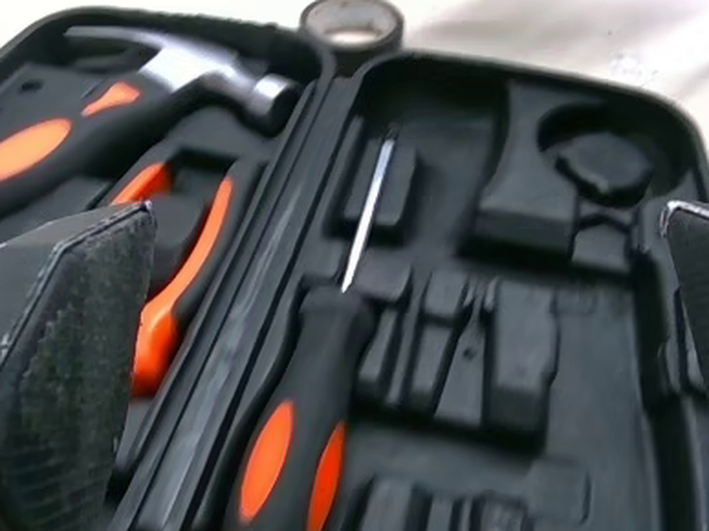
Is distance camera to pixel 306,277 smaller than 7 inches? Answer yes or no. No
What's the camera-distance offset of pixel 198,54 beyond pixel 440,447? Around 3.7 inches, I think.
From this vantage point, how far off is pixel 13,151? Close to 10.0 inches.
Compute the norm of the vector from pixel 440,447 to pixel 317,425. ~1.7 inches
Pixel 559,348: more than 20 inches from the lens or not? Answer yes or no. No
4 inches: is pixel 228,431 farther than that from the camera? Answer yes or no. Yes
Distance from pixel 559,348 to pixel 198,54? Straight line: 7.4 inches.
